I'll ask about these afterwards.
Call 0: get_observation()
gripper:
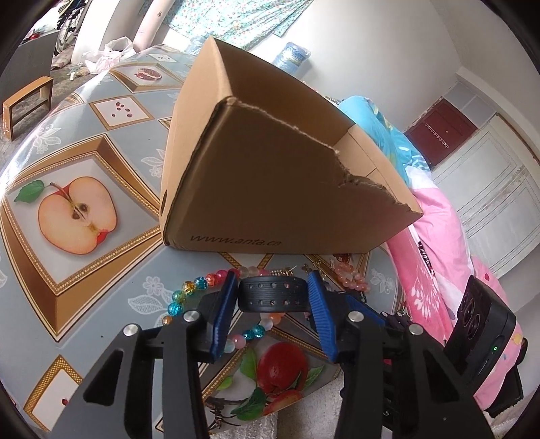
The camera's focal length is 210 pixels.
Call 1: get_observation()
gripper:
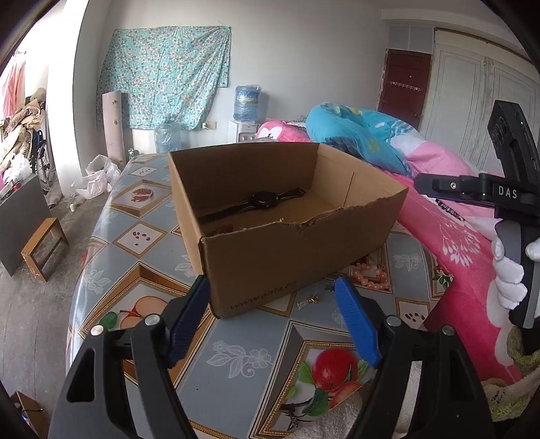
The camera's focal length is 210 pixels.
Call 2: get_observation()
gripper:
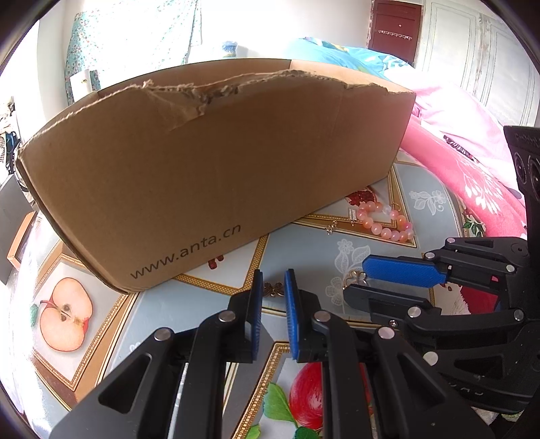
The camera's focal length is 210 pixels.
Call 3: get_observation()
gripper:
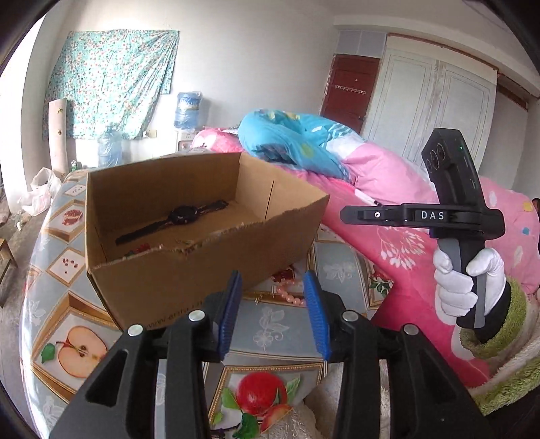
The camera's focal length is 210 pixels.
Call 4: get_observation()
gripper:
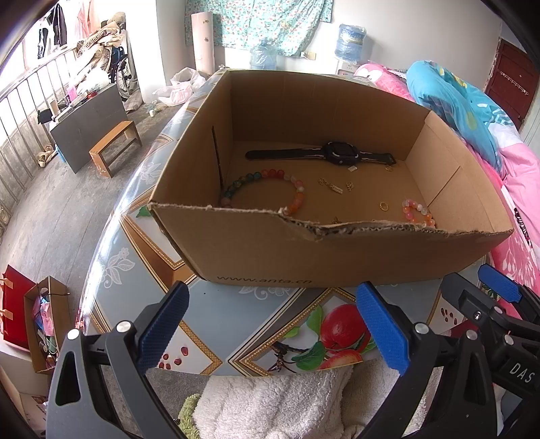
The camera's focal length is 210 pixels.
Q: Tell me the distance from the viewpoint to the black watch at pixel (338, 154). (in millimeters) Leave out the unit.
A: 257
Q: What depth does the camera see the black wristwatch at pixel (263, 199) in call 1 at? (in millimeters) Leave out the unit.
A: 362
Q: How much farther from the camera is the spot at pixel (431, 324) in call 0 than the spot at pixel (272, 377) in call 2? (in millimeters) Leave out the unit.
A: 202
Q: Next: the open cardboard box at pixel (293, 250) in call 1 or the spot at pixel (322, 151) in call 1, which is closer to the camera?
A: open cardboard box at pixel (293, 250) in call 1
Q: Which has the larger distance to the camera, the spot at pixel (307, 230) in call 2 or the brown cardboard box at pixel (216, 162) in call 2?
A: spot at pixel (307, 230) in call 2
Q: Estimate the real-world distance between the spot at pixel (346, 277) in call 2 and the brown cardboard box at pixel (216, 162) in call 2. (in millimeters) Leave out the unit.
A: 109
